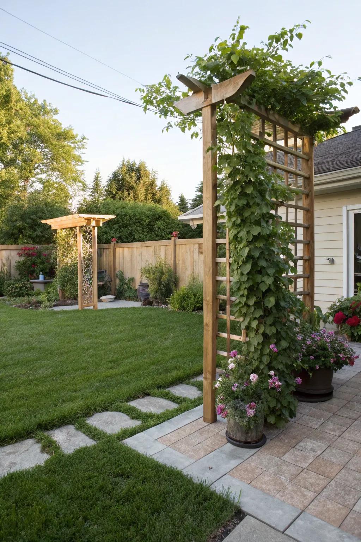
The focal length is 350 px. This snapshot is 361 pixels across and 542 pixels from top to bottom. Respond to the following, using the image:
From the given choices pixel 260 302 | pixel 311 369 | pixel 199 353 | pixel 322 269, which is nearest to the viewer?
pixel 260 302

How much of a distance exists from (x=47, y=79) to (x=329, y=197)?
545 centimetres

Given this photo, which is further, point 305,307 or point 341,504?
point 305,307

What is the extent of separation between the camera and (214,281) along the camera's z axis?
101 inches

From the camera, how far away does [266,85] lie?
2.64 metres

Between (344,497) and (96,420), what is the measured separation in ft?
5.52

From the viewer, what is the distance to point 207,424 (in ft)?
8.36

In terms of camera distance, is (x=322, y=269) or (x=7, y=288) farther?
(x=7, y=288)

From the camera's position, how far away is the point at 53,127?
1870 centimetres

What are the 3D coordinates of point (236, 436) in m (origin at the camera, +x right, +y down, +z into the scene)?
(0.36, 1.07, 2.24)

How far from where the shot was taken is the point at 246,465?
2.01m

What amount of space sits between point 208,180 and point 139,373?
81.7 inches

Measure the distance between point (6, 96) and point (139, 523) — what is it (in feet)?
62.5

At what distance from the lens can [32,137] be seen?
18219 mm

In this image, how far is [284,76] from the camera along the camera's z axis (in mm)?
2646

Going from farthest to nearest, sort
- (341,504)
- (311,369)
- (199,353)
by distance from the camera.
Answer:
(199,353) → (311,369) → (341,504)

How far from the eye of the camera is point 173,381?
3.36 meters

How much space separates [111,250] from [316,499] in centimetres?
881

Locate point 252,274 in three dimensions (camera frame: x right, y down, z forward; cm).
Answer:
(49, 3, 234)

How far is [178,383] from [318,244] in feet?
11.7

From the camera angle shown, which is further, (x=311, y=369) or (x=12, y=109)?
(x=12, y=109)

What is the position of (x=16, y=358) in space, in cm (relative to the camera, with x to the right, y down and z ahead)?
(-194, 103, 407)

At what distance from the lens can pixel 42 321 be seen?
20.5ft
